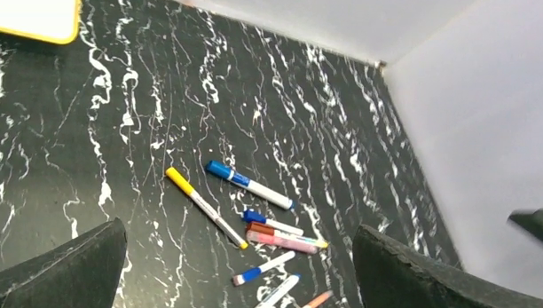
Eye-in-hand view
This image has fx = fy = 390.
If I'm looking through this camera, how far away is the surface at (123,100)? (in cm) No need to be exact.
49

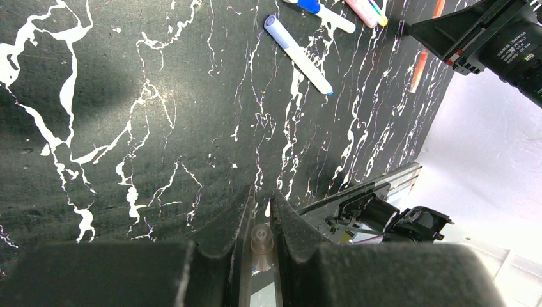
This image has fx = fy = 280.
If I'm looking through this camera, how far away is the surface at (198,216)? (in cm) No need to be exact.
27

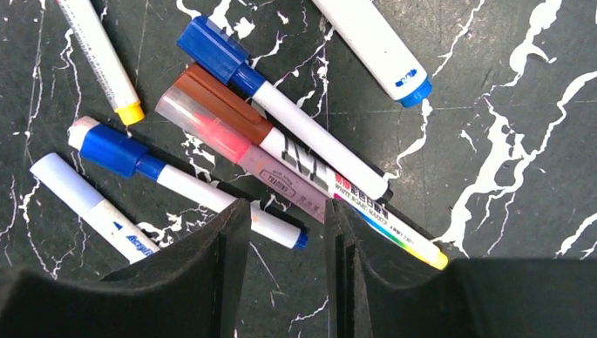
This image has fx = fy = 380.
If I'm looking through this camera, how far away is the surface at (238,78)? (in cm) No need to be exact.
14

